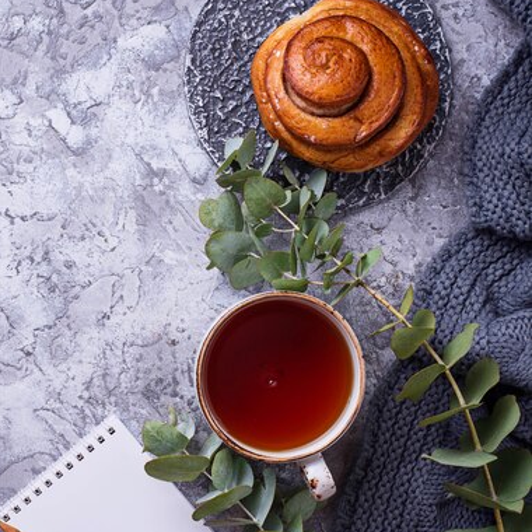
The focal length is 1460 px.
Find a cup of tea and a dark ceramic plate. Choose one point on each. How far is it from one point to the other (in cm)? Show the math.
Cup of tea: at (282, 381), depth ≈ 90.0 cm
Dark ceramic plate: at (269, 10), depth ≈ 92.4 cm
Gap across the image ≈ 23.4 cm
Depth gap = 92.4 - 90.0 = 2.4 cm
Straight-line distance = √(gap across the image² + depth gap²) = √(23.4² + 2.4²) = 23.5 cm
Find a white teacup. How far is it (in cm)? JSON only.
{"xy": [311, 445], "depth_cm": 89.0}
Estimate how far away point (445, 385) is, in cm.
92.9
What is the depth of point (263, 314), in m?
0.90
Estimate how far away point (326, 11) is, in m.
0.89
